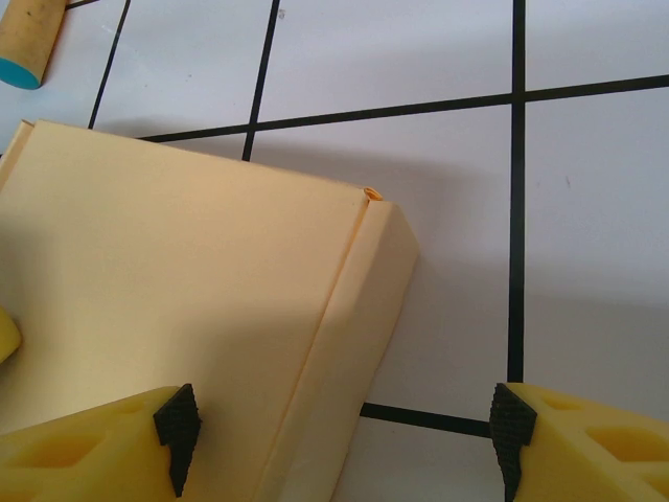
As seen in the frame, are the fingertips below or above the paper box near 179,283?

below

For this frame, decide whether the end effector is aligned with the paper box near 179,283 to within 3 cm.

no

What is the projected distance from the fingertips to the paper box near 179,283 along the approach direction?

~1.1 in

